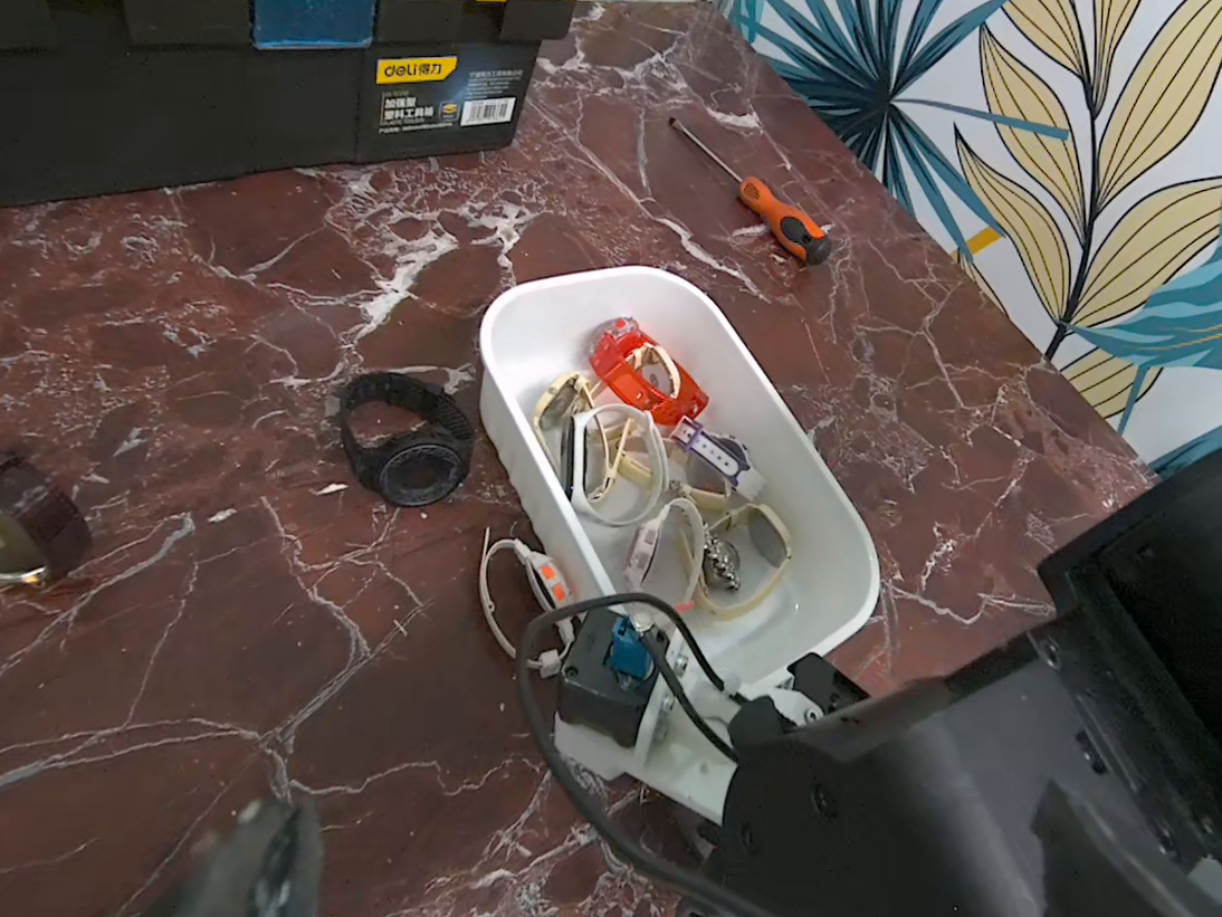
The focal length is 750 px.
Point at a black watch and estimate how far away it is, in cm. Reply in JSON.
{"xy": [411, 468], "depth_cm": 38.0}
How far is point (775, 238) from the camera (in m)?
0.676
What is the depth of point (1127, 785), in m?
0.154
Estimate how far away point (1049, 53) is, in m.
0.704
